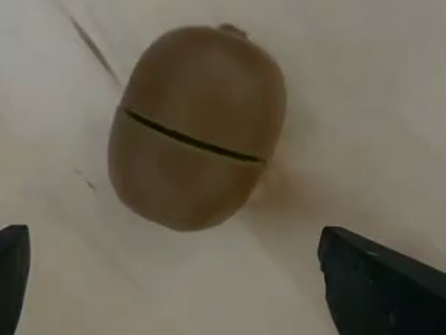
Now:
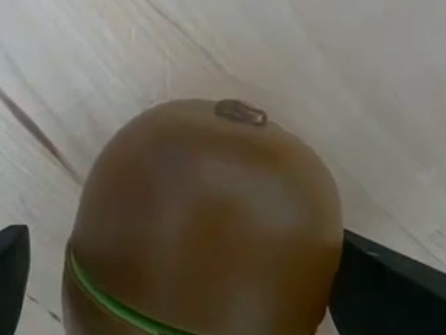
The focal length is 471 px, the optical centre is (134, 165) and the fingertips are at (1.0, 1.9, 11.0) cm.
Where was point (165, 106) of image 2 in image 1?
[184, 28]
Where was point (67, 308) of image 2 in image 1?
[113, 147]
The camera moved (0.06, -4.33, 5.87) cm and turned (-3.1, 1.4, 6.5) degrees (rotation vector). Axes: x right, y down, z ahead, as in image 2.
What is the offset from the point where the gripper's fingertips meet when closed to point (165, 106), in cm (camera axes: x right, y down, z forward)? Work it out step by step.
Same point in image 1: (184, 28)
Lens distortion: small
With the camera's turn undone = (184, 28) rotated by (3.1, -1.4, -6.5) degrees = (156, -4)
Shift in y = -4 - 106 = -110 px
Pixels from centre = -4 - 165 = -169 px
Depth = (focal length × move down - pixels from centre × move ahead) / shift = (471 × (-4.33) - (-169) × 5.87) / (-110) = (-2039.43 - (-992.03)) / (-110) = -1047.4 / (-110) = 9.5 cm
Right of the camera = (x - centre x) × depth / focal length = (165 - 134) × 9.5 / 471 = 0.6 cm
Down from the camera = (y - centre y) × depth / focal length = (106 - 165) × 9.5 / 471 = -1.2 cm
From the fingertips = (right, down, depth) - fingertips = (0.6, -1.2, 9.5) - (1.0, 1.9, 11.0) = (-0.4, -3.1, -1.5) cm
Between the fingers? no
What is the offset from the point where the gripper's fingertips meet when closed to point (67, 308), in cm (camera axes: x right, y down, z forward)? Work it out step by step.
Same point in image 1: (113, 147)
Lens distortion: small
With the camera's turn undone = (113, 147) rotated by (3.1, -1.4, -6.5) degrees = (98, 125)
Shift in y = 125 - 308 = -183 px
Pixels from centre = 125 - 165 = -40 px
Depth = (focal length × move down - pixels from centre × move ahead) / shift = (471 × (-4.33) - (-40) × 5.87) / (-183) = (-2039.43 - (-234.8)) / (-183) = -1804.63 / (-183) = 9.9 cm
Right of the camera = (x - centre x) × depth / focal length = (67 - 134) × 9.9 / 471 = -1.4 cm
Down from the camera = (y - centre y) × depth / focal length = (308 - 165) × 9.9 / 471 = 3.0 cm
From the fingertips = (right, down, depth) - fingertips = (-1.4, 3.0, 9.9) - (1.0, 1.9, 11.0) = (-2.4, 1.1, -1.1) cm
Between the fingers? maybe
